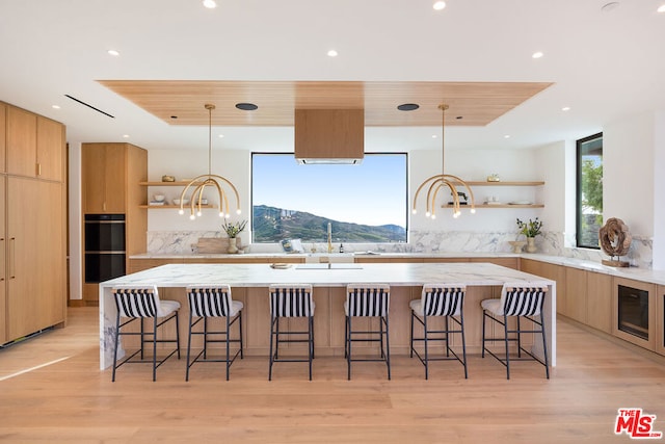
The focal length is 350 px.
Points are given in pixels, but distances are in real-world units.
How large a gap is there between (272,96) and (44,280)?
3.68 metres

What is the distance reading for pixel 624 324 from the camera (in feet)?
13.0

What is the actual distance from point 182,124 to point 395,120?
2691 millimetres

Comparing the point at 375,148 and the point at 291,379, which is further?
the point at 375,148

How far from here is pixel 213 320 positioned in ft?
12.1

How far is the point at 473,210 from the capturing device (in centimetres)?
355

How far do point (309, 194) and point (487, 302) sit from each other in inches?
167

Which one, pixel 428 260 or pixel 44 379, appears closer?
pixel 44 379

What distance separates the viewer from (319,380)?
317 cm

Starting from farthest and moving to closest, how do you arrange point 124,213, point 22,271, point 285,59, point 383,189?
1. point 383,189
2. point 124,213
3. point 22,271
4. point 285,59

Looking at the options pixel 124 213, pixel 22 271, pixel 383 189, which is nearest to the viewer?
pixel 22 271

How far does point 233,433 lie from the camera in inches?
95.0

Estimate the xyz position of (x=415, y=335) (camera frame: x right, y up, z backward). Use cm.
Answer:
(88, -121, -376)

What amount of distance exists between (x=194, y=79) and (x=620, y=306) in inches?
202

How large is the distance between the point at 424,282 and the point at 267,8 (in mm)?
2494

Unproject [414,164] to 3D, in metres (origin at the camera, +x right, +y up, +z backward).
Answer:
(1.52, 1.07, -6.55)

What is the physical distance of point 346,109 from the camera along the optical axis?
387 cm

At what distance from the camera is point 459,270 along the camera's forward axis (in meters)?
3.88

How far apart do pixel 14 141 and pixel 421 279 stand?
15.5 ft

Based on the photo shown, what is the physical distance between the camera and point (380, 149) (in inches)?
253

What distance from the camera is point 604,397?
286 centimetres

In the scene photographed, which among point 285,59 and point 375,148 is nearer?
point 285,59

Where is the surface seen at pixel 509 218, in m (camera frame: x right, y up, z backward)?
(3.28, 0.06, -6.50)
